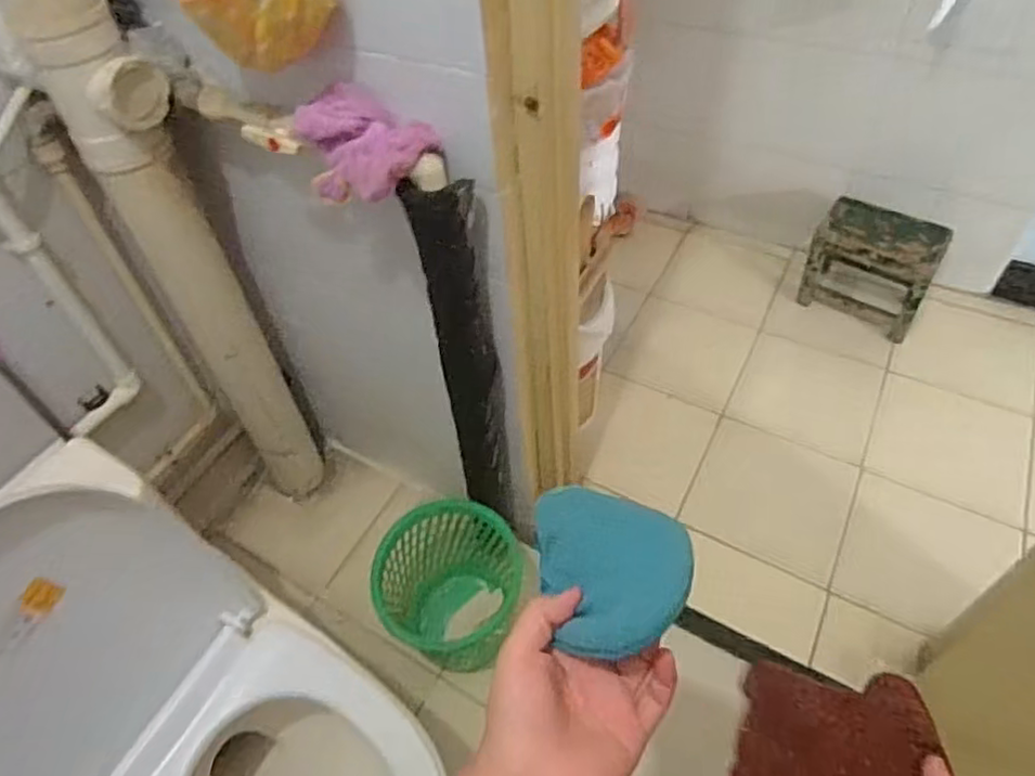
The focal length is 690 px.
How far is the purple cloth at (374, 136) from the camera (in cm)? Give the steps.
Opposite edges: (292, 133), (436, 134)
Real span ≈ 16.9 cm
Apparent span = √((436 - 292)² + (134 - 133)²) = 144 px
Depth = focal length · real span / apparent span = 690 · 16.9 / 144 = 81.0 cm
